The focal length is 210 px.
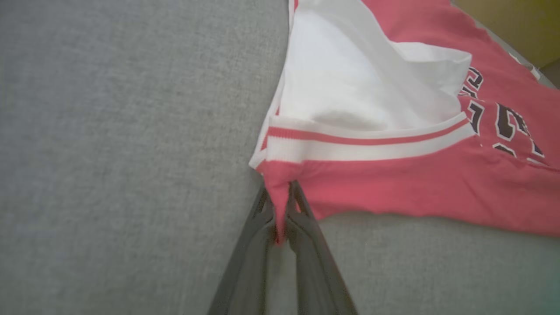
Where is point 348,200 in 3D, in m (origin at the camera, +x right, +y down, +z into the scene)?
(0.037, 0.018, 0.116)

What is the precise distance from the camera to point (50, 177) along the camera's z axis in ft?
0.262

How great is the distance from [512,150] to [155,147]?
272 mm

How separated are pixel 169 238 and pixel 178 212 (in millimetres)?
11

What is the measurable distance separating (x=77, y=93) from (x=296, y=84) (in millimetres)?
103

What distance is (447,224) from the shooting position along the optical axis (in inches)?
5.68

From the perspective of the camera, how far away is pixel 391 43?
141 millimetres

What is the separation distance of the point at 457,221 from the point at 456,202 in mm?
17

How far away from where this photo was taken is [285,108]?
0.110m

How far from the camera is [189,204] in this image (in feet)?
0.309

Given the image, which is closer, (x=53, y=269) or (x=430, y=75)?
(x=53, y=269)

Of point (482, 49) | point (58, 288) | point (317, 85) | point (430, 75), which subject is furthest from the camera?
point (482, 49)

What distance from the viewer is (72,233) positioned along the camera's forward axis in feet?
0.258

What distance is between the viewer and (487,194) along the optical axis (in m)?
0.149

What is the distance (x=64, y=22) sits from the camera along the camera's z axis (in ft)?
0.311

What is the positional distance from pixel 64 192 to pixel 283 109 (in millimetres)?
99

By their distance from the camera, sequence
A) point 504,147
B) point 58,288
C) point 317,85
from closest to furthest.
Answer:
point 58,288
point 317,85
point 504,147

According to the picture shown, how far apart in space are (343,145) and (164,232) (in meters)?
0.093

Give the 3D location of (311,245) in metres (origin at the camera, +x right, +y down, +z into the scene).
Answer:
(0.010, 0.026, 0.069)

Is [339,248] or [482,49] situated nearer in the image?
[339,248]

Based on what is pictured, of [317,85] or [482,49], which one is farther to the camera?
[482,49]

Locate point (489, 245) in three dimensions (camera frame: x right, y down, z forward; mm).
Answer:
(158, 60, 155)

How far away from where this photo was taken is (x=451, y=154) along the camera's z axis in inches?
5.53
